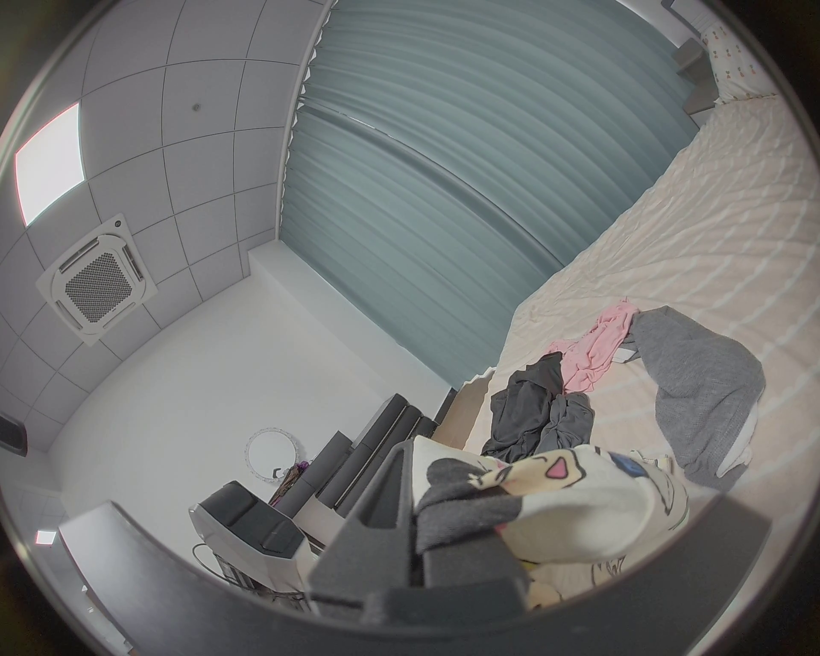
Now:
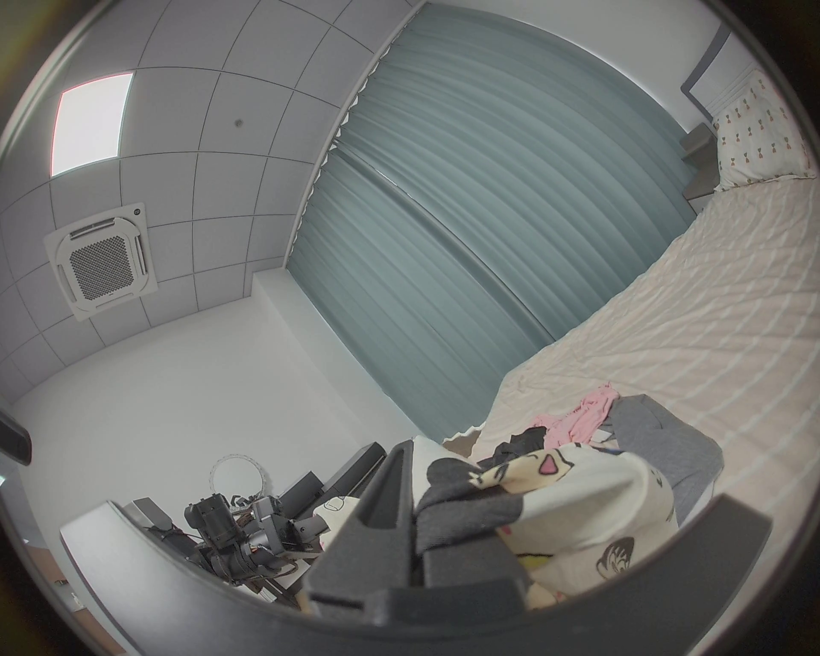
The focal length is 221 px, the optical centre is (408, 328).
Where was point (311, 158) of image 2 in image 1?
[279, 121]
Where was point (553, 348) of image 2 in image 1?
[563, 273]
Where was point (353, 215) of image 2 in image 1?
[334, 168]
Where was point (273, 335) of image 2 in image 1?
[281, 308]
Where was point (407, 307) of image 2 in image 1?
[407, 252]
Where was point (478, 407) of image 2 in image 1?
[491, 345]
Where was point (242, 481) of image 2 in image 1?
[276, 453]
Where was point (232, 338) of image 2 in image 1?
[241, 319]
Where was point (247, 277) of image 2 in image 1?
[243, 257]
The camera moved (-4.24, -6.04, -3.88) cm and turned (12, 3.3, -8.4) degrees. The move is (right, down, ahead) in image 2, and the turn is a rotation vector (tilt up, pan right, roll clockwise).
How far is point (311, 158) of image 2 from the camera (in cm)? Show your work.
Match in image 1: (279, 121)
Lens distortion: too large to triangulate
Estimated depth ~ 170.2 cm
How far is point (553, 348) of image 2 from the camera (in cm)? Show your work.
Match in image 1: (563, 273)
Lens distortion: too large to triangulate
Estimated depth ~ 103.7 cm
